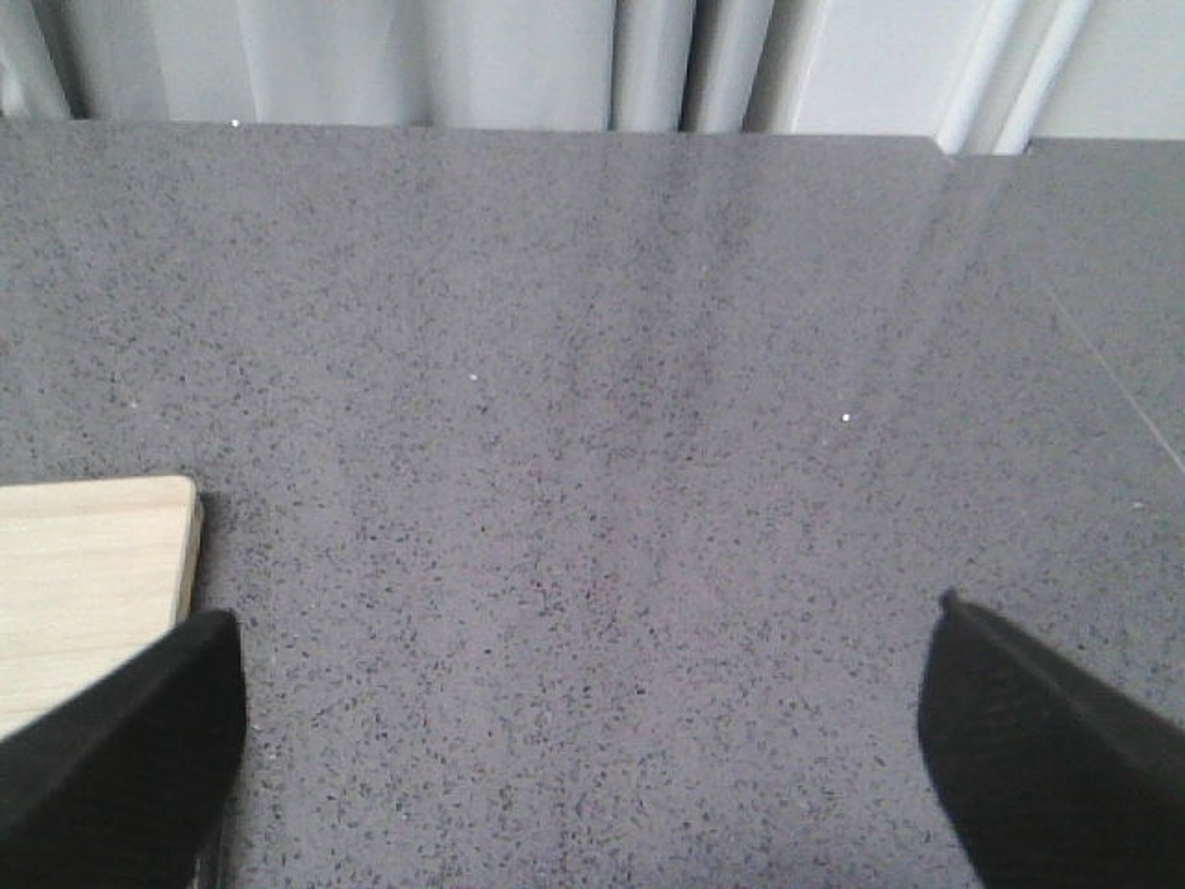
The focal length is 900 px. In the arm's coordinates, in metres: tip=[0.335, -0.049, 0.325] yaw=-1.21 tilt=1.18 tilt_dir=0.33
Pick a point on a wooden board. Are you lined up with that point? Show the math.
Wooden board: at (97, 554)
Where the gripper would land if lowered straight down: below the picture
Gap right in the picture ≈ -0.175 m
Gap up in the picture ≈ 0.156 m
Picture right, in the arm's axes = (cos(yaw), sin(yaw)) = (cos(-1.21), sin(-1.21)) = (0.353, -0.936)
Picture up, in the arm's axes = (-sin(yaw), cos(yaw)) = (0.936, 0.353)
Move = gap right · picture right + gap up · picture up = -0.175 · (0.353, -0.936) + 0.156 · (0.936, 0.353) = (0.084, 0.219) m
New position = tip + move = (0.335, -0.049) + (0.084, 0.219) = (0.419, 0.170) m
Distance to move = √(0.084² + 0.219²) = 0.235 m
Lined up (within 0.02 m)? 0.235 ≥ 0.02, so no
